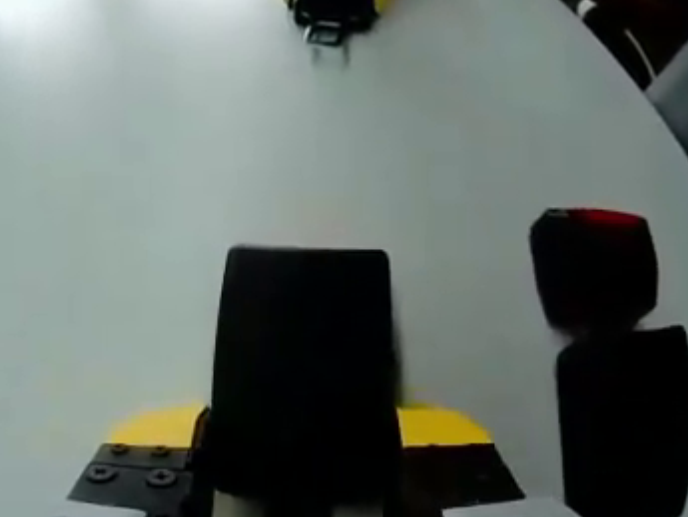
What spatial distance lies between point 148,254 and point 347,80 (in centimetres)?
13.6

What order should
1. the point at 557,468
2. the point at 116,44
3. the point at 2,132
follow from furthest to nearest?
the point at 116,44, the point at 2,132, the point at 557,468

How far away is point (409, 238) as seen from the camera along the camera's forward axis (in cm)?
16.4

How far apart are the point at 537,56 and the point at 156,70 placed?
0.812ft

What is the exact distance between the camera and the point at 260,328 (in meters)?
0.108

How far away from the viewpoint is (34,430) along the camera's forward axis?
0.366ft

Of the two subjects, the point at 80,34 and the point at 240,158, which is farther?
the point at 80,34

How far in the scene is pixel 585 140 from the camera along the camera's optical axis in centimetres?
20.4

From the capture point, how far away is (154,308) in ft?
0.462

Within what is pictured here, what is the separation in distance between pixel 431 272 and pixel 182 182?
0.359ft

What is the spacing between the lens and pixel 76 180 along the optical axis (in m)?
0.165

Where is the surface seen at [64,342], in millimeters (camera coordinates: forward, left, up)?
(129, 101, -34)

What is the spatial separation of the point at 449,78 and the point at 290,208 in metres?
0.127

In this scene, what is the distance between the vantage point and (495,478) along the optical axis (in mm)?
75

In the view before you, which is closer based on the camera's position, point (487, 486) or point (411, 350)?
point (487, 486)

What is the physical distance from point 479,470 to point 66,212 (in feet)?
0.592

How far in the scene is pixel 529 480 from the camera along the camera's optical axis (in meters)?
0.121

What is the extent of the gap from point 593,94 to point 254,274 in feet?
0.815

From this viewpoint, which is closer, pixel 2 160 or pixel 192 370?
pixel 192 370

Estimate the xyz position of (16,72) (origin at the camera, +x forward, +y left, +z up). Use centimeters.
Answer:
(20.6, 22.5, 12.3)

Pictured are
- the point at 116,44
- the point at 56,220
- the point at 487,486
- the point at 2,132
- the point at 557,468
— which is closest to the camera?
the point at 487,486

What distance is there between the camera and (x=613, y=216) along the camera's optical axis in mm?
141

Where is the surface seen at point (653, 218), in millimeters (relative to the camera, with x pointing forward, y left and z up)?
(181, -166, 14)
